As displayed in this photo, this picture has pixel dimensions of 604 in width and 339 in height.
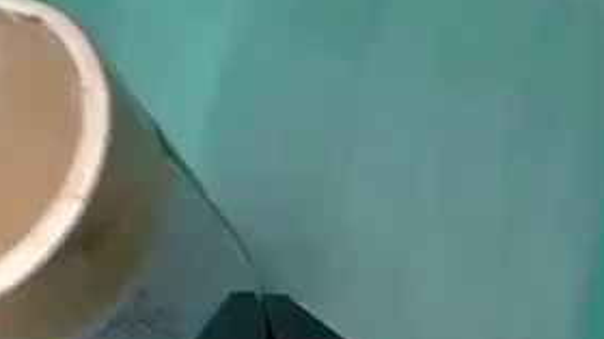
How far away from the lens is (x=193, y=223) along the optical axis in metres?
0.129

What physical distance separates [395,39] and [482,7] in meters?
0.027

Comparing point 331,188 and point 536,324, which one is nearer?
point 536,324

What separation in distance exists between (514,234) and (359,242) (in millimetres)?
41

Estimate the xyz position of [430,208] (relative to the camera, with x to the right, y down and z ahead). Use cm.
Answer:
(3.5, 1.1, 20.5)

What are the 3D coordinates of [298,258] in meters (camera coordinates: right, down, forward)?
(-0.002, 0.026, 0.205)

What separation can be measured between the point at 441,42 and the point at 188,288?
130 mm

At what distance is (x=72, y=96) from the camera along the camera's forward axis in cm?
10.6

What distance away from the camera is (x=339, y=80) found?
22.6 cm

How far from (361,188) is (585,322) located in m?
0.068

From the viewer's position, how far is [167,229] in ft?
0.381

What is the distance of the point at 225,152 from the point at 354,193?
44 millimetres

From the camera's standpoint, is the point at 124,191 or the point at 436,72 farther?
the point at 436,72

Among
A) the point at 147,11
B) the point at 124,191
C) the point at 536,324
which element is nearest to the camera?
the point at 124,191

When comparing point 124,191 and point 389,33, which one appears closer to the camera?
point 124,191

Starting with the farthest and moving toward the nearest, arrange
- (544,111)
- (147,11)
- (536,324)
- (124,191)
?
(147,11) > (544,111) > (536,324) > (124,191)

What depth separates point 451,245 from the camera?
7.84 inches

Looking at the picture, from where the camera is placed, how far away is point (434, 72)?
8.74 inches

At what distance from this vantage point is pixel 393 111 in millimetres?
219

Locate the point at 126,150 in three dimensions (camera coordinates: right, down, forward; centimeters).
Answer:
(-2.6, -0.3, 10.0)

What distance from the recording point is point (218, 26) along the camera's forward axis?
0.800ft

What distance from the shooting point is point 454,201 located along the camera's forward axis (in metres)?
0.204
